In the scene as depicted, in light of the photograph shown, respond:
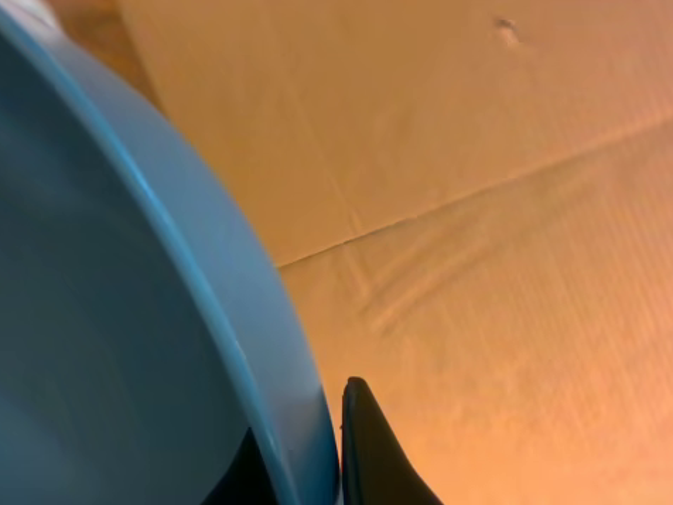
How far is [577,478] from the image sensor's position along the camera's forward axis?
1.439 feet

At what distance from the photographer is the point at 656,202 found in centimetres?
35.1

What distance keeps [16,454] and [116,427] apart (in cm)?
4.9

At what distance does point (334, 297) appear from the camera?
1.664 ft

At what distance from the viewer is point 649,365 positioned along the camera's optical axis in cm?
38.6

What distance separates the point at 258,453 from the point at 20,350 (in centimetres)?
12.4

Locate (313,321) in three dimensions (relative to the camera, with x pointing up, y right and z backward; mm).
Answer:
(-79, -27, -528)

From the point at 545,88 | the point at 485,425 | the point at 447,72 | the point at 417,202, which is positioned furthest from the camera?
the point at 485,425

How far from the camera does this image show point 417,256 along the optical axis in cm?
45.1

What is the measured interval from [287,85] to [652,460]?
1.586 feet

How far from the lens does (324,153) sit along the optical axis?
46.6 cm

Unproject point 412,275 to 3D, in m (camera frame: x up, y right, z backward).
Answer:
(-0.022, 0.075, -0.460)

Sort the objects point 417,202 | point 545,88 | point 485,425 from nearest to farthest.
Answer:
point 545,88
point 417,202
point 485,425

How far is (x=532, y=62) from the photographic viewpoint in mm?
363

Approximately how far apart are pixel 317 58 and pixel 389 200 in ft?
0.51

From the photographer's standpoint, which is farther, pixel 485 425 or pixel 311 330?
pixel 311 330

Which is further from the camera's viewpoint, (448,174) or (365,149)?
(365,149)

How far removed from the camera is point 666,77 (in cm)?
32.8

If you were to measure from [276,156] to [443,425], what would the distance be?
1.104ft

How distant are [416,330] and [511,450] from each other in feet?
0.49

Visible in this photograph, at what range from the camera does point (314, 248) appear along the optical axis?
0.50m

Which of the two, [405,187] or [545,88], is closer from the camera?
[545,88]

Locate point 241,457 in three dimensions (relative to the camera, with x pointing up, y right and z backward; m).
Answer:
(-0.031, -0.014, -0.068)
